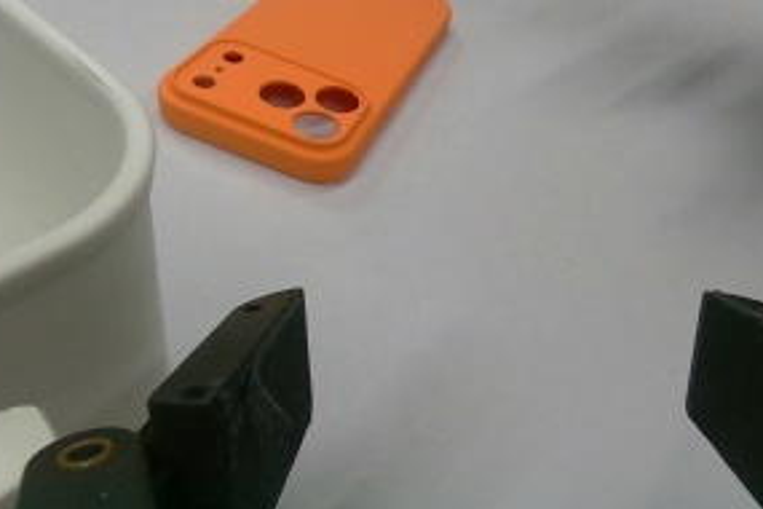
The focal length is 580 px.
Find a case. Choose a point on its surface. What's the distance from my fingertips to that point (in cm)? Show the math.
Where the fingertips would meet: pixel (493, 331), depth ~ 11.2 cm
Case: pixel (311, 73), depth ~ 22.9 cm
Forward = object depth - fingertip depth = 22.9 - 11.2 = 11.7 cm
Right of the fingertips ~ -6.1 cm
Down from the fingertips ~ -10.0 cm
Straight-line distance = sqrt(forward**2 + right**2 + down**2) = sqrt(11.7**2 + (-6.1)**2 + (-10.0)**2) = 16.6 cm
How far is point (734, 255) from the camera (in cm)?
24.6
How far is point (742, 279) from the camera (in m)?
0.238
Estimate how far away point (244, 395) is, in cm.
7.4
